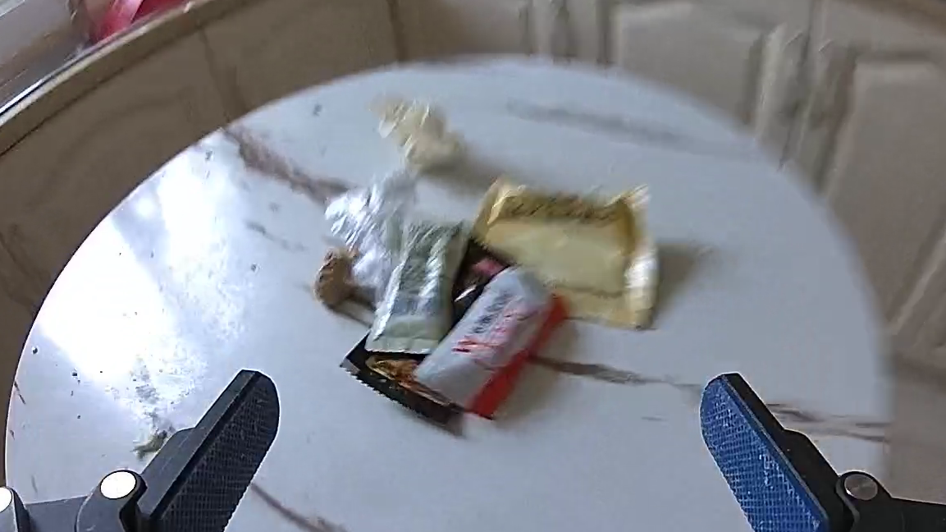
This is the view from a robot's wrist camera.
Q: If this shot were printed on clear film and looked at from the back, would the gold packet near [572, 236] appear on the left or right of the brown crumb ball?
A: left
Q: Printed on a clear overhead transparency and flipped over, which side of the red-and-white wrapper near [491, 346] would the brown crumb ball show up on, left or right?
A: right
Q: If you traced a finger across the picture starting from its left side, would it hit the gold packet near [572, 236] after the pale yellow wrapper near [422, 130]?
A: yes
